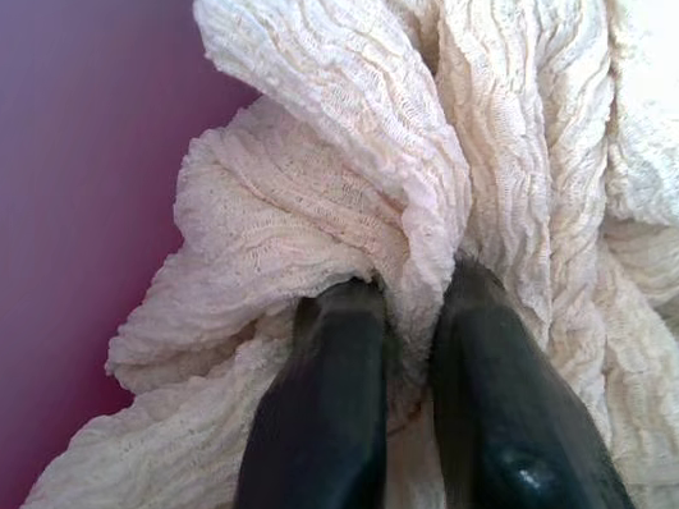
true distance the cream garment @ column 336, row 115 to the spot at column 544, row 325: 49 millimeters.
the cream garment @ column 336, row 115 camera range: 72 millimeters.
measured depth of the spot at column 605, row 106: 86 millimeters.
